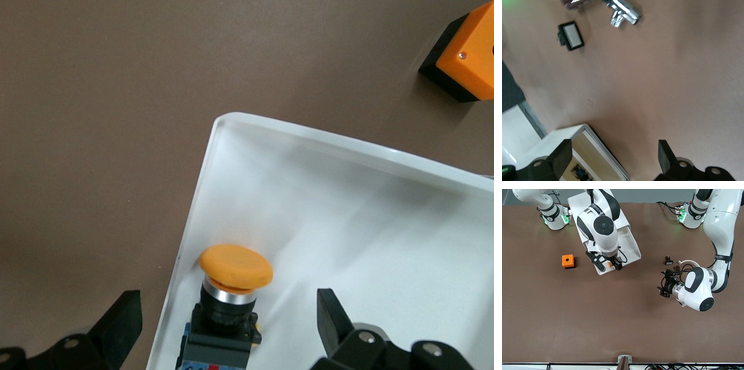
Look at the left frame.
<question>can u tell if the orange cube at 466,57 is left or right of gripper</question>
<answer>right</answer>
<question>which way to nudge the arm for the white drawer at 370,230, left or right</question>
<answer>right</answer>
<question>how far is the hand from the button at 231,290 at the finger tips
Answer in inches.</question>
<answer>approximately 0.7 inches</answer>
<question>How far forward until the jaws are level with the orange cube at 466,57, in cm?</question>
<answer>approximately 17.0 centimetres</answer>
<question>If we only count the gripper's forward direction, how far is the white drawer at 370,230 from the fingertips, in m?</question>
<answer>approximately 0.012 metres</answer>
